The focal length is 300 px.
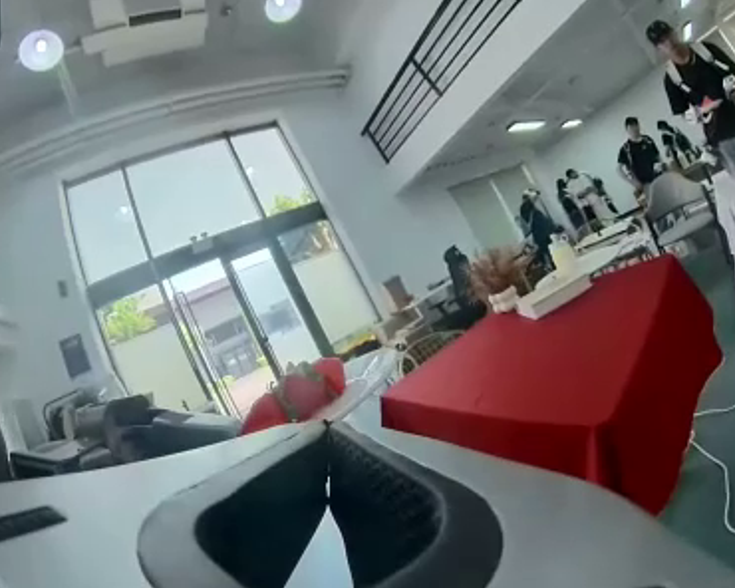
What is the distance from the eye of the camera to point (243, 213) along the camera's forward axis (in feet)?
12.16

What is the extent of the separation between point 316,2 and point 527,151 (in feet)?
17.17

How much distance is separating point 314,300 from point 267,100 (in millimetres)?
3188

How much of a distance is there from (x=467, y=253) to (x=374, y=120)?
2.57m

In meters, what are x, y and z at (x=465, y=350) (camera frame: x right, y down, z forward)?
(0.304, 0.174, 0.909)

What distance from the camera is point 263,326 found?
3.51 meters

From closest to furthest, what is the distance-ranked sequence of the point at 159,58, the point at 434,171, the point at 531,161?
the point at 159,58 < the point at 434,171 < the point at 531,161

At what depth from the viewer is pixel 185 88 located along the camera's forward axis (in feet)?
10.23

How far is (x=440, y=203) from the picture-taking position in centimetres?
481.0

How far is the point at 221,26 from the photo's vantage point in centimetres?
294.5

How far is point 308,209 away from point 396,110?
6.192 feet

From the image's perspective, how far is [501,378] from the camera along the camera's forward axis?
0.61 metres

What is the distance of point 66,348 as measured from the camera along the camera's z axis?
7.338ft

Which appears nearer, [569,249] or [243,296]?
[569,249]

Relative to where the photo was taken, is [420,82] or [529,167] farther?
[529,167]

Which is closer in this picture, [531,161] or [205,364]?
[205,364]

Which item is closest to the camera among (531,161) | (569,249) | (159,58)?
(569,249)

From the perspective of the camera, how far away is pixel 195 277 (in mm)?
3278

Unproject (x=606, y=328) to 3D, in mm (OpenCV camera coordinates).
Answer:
(490, 74, 538)

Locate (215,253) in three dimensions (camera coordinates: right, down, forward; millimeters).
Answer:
(-1866, -498, 3393)

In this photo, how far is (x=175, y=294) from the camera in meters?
3.13

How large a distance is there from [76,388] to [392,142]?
5.08 meters

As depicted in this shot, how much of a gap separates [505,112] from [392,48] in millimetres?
1738
